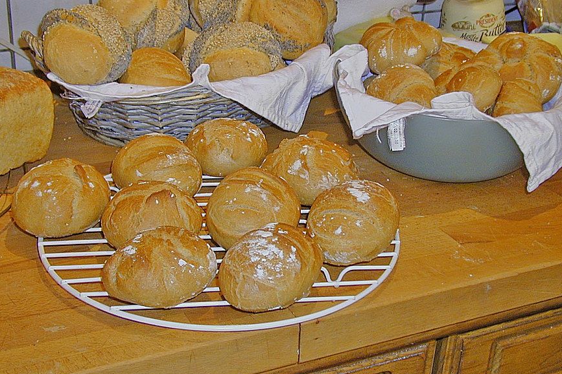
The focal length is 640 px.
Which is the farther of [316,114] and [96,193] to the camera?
[316,114]

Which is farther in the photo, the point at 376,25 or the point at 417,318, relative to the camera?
the point at 376,25

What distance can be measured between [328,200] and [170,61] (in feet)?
1.33

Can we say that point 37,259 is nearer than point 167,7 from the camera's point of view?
Yes

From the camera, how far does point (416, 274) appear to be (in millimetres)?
815

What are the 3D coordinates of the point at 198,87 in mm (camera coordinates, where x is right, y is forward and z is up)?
(-128, 994, 155)

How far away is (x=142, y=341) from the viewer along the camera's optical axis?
69cm

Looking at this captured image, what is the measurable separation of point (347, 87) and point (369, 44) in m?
0.12

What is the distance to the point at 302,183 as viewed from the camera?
873 millimetres

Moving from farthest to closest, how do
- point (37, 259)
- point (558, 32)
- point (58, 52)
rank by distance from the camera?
point (558, 32) > point (58, 52) > point (37, 259)

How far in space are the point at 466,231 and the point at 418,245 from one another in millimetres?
84

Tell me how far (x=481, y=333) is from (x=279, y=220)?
0.33m

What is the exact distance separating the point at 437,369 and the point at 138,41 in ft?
2.33

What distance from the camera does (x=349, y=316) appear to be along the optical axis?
74cm

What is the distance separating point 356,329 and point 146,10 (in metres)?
0.65

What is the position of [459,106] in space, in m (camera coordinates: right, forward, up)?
(0.25, 0.91, 0.11)

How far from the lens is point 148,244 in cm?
71

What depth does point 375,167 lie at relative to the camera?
1.07m

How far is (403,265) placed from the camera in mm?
829

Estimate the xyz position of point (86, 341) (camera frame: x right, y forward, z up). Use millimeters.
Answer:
(-206, 683, -165)

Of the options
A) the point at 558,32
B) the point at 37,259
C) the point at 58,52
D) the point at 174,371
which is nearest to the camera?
the point at 174,371

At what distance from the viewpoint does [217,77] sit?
1.05 m

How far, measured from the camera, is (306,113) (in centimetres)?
125
